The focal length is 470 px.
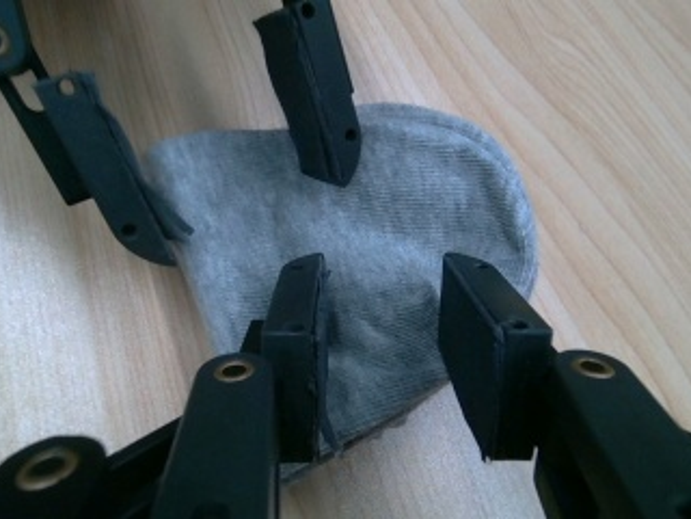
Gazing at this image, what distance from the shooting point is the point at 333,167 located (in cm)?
11.0

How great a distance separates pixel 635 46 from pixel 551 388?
0.216 metres

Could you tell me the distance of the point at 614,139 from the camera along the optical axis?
184mm

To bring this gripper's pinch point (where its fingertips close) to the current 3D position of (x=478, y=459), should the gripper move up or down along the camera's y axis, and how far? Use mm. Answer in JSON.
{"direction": "down", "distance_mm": 44}

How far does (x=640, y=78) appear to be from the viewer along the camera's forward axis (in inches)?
8.06

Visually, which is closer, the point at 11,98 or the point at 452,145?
the point at 11,98

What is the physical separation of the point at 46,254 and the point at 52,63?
2.37 inches

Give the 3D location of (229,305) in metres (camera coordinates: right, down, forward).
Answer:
(-0.023, 0.009, 0.092)

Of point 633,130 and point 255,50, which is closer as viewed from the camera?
point 255,50

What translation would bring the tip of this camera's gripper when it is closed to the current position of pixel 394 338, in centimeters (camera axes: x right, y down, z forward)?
(0.1, 0.9, -1.8)

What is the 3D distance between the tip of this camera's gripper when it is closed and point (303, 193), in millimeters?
29

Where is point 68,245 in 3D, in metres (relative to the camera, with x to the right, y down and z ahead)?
(-0.069, -0.003, 0.115)

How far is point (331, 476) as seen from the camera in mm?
109

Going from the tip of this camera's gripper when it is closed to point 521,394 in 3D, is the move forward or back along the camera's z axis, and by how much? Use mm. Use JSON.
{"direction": "back", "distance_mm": 44}

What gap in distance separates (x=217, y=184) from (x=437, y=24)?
5.12 inches

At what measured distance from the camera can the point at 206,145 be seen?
10.2 centimetres

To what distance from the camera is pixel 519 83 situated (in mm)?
183

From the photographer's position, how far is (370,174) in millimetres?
115

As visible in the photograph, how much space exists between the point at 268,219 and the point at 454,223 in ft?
0.135

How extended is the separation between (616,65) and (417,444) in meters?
0.186

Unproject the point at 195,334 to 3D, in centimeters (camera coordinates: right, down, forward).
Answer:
(-3.7, 1.8, 11.4)

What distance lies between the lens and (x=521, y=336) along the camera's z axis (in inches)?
2.62

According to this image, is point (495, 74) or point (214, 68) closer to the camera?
point (214, 68)

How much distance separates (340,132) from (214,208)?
0.107 ft

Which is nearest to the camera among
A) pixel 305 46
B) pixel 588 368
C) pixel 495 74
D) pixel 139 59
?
pixel 588 368

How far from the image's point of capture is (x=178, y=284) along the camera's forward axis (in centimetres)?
11.8

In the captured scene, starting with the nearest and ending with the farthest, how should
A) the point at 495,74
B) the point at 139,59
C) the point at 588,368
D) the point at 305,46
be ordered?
1. the point at 588,368
2. the point at 305,46
3. the point at 139,59
4. the point at 495,74
